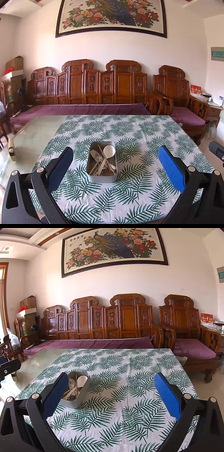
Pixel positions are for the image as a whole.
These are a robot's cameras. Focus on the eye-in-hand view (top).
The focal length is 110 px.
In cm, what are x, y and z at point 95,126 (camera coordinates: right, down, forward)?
(-12.2, 10.1, 75.4)

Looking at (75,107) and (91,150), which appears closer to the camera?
(91,150)

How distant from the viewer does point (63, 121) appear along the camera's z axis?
799 millimetres

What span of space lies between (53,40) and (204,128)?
2.657 meters

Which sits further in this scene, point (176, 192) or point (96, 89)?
point (96, 89)

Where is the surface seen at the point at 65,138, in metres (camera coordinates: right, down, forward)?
(-0.294, 0.163, 0.609)

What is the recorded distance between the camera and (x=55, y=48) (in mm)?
1333

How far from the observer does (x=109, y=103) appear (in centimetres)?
152.9

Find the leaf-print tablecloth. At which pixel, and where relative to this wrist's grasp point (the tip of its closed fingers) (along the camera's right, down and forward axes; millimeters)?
(133,130), offset (140, 86, 570)

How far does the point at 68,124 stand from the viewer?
764 mm

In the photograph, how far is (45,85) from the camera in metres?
1.493

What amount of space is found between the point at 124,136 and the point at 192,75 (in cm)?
174.9

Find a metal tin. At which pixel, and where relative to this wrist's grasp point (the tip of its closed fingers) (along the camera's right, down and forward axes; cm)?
(101, 177), offset (-4.4, 19.4, 20.1)

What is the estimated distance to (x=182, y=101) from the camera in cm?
147.6

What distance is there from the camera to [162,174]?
0.368 m

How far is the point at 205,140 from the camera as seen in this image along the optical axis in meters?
1.172

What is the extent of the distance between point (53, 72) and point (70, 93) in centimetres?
50.0

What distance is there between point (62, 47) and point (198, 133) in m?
2.344
